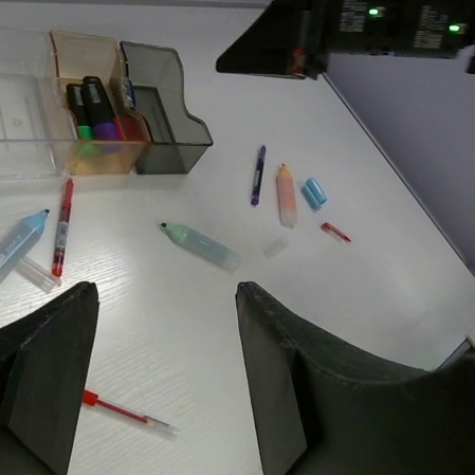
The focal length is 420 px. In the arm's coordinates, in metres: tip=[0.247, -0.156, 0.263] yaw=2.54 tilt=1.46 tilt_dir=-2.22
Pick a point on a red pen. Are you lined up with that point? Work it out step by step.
Red pen: pixel (65, 216)
Where the gripper would land, going straight down: (61, 412)
Gap right in the picture ~ -0.024 m
Gap up in the picture ~ 0.186 m
Picture right, in the arm's axes = (cos(yaw), sin(yaw)) = (cos(2.54), sin(2.54)) = (-0.824, 0.566)
Picture up, in the arm's axes = (-sin(yaw), cos(yaw)) = (-0.566, -0.824)
Move = gap right * picture right + gap up * picture up = -0.024 * (-0.824, 0.566) + 0.186 * (-0.566, -0.824) = (-0.085, -0.167) m
Goal = tip + move = (0.247, -0.156) + (-0.085, -0.167) = (0.162, -0.323) m
Length of the move = sqrt((-0.085)**2 + (-0.167)**2) = 0.187 m
Lined up (within 0.02 m)? 0.187 >= 0.02, so no
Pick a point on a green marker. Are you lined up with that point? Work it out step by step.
Green marker: pixel (182, 235)
Where the gripper would land, going straight down: (61, 412)
Gap right in the picture ~ 0.106 m
Gap up in the picture ~ 0.194 m
Picture right, in the arm's axes = (cos(yaw), sin(yaw)) = (cos(2.54), sin(2.54)) = (-0.824, 0.566)
Picture up, in the arm's axes = (-sin(yaw), cos(yaw)) = (-0.566, -0.824)
Move = gap right * picture right + gap up * picture up = 0.106 * (-0.824, 0.566) + 0.194 * (-0.566, -0.824) = (-0.197, -0.100) m
Goal = tip + move = (0.247, -0.156) + (-0.197, -0.100) = (0.050, -0.256) m
Length of the move = sqrt((-0.197)**2 + (-0.100)**2) = 0.221 m
Lined up (within 0.02 m)? 0.221 >= 0.02, so no
